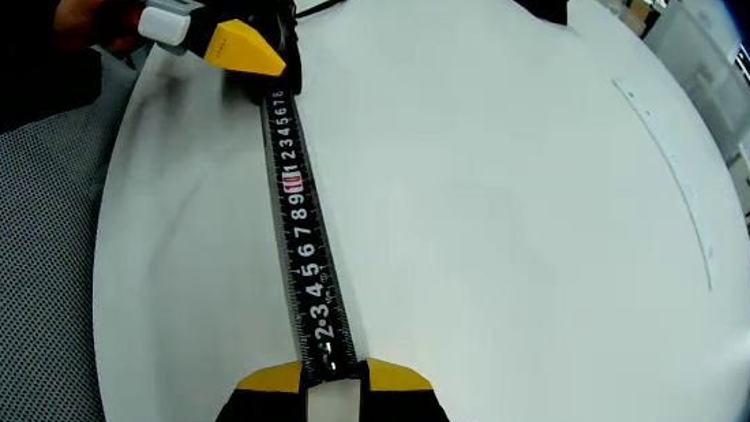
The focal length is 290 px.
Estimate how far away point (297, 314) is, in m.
0.12
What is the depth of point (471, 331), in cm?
12.6
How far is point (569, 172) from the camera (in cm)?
15.7
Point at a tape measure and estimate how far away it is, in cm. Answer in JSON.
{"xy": [314, 297], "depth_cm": 11.9}
